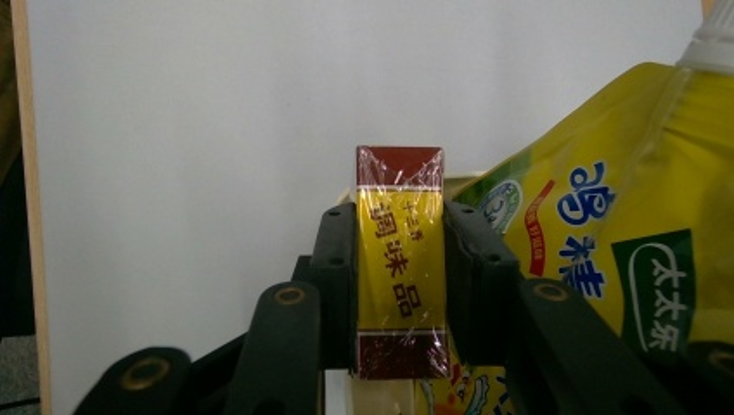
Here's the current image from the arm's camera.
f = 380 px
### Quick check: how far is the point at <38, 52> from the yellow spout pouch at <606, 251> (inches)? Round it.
12in

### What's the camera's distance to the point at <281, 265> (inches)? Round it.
9in

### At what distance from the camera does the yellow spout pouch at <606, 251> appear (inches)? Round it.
4in

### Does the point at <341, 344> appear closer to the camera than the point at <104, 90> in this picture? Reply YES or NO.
YES

